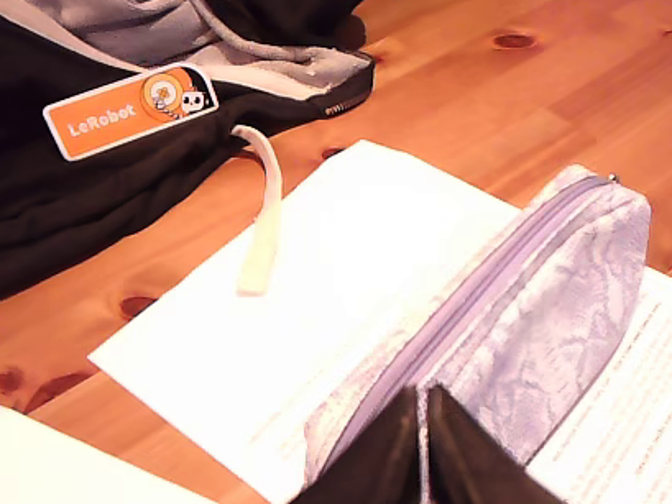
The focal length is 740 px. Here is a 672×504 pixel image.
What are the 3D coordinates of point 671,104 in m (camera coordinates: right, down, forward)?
(0.220, -0.097, 0.472)

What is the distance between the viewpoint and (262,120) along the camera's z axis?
474mm

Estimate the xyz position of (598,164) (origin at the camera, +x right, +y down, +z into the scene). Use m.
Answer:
(0.159, -0.053, 0.438)

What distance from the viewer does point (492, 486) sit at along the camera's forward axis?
3.63 inches

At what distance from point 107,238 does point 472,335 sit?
9.46 inches

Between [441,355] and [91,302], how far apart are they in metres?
0.22

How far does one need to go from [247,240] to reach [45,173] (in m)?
0.13

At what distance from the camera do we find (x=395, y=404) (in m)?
0.12

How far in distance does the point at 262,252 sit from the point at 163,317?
0.06m

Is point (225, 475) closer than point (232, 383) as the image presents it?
Yes

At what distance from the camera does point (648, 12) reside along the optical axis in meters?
0.55

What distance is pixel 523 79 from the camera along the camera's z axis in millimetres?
504

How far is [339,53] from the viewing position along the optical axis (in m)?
0.51

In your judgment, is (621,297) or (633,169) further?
(633,169)

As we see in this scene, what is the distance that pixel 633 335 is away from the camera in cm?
34.9

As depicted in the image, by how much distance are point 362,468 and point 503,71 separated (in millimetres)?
457

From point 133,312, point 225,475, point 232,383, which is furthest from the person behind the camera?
point 133,312

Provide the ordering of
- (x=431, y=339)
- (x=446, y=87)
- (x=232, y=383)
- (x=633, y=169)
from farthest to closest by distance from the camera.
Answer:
(x=446, y=87) → (x=633, y=169) → (x=232, y=383) → (x=431, y=339)

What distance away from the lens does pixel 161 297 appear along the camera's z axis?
395mm

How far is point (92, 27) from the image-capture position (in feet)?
1.57

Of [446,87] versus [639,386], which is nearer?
[639,386]

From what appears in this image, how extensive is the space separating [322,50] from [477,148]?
0.13m

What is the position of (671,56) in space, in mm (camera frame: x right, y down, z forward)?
(237, -138, 509)
